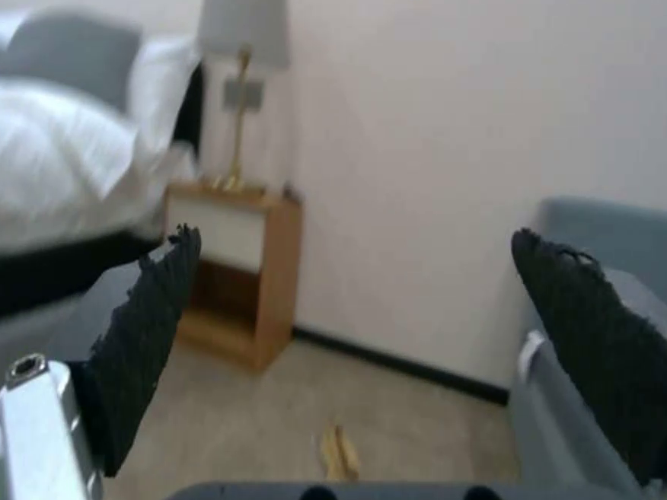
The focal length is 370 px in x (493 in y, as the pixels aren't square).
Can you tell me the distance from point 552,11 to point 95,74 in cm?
148.7

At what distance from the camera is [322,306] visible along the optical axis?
149.0 centimetres

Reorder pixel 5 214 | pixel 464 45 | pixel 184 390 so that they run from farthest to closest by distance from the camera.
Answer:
pixel 464 45, pixel 184 390, pixel 5 214

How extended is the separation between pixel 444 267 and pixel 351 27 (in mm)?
745

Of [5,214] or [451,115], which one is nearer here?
[5,214]

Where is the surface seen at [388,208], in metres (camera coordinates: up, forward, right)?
(0.117, 1.390, 0.206)

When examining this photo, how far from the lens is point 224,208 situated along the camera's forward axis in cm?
119.3

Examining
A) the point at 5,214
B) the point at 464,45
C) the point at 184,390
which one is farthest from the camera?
the point at 464,45

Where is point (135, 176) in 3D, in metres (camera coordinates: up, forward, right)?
(0.157, 1.031, -0.563)

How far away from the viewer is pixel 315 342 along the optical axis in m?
1.515

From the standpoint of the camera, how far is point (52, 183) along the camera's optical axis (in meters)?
0.884

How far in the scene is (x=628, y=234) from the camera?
3.457 feet

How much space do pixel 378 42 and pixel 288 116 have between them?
0.401m

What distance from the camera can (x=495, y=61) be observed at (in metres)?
1.242

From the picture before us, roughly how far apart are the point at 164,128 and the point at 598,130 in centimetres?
147.4

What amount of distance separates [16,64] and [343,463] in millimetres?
1321

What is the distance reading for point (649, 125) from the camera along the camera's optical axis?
3.753 feet

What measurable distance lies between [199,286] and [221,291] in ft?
0.319

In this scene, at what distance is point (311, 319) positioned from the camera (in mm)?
1505

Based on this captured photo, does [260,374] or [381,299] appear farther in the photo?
[381,299]

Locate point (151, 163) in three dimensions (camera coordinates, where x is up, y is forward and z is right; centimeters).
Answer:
(22.7, 126.6, -63.2)

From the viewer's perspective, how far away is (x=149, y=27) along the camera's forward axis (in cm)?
160.3

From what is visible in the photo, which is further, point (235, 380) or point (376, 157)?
point (376, 157)
